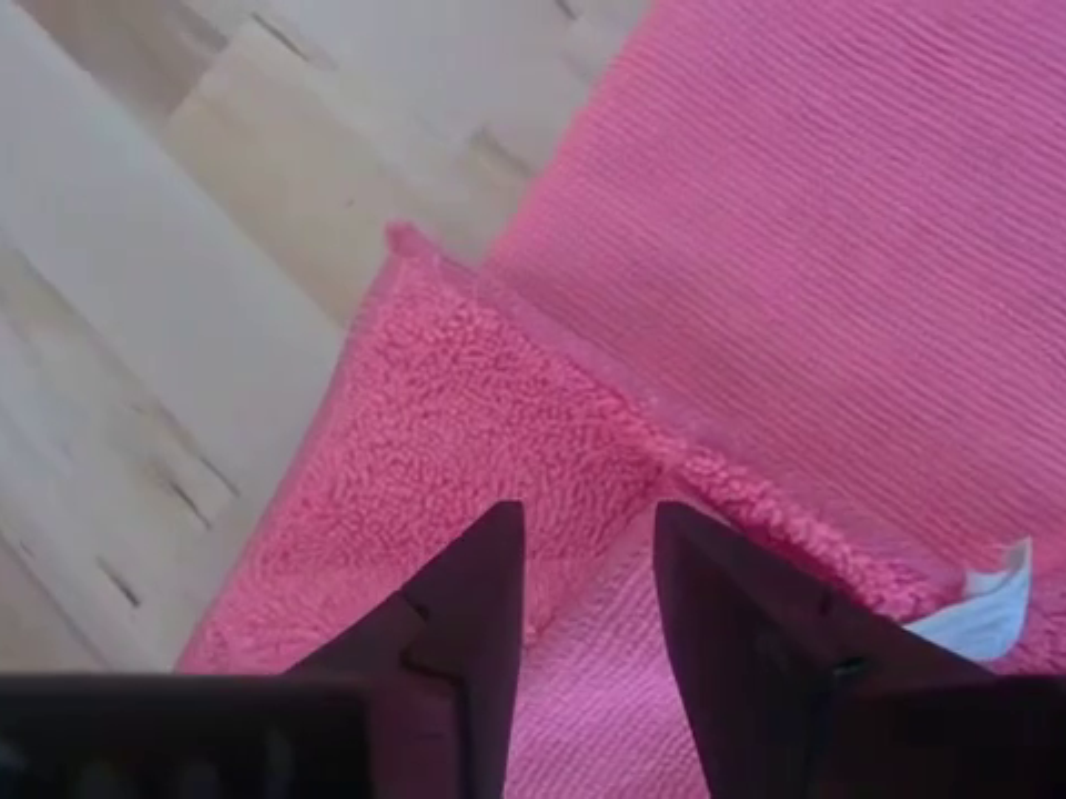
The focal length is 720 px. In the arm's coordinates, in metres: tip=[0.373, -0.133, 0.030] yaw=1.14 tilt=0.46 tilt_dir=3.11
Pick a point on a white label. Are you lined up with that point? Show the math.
White label: pixel (998, 598)
Where the gripper would land: (604, 510)
Error right in the image ≈ 0.065 m
Error up in the image ≈ -0.013 m
Image right, in the arm's axes = (cos(yaw), sin(yaw)) = (cos(1.14), sin(1.14)) = (0.418, 0.909)
Image up, in the arm's axes = (-sin(yaw), cos(yaw)) = (-0.909, 0.418)
Move = error right × image right + error up × image up = 0.065 × (0.418, 0.909) + (-0.013) × (-0.909, 0.418) = (0.039, 0.054) m
New position = tip + move = (0.373, -0.133) + (0.039, 0.054) = (0.412, -0.079) m
Length of the move = √(0.039² + 0.054²) = 0.067 m
Lined up (within 0.02 m)? 0.067 ≥ 0.02, so no
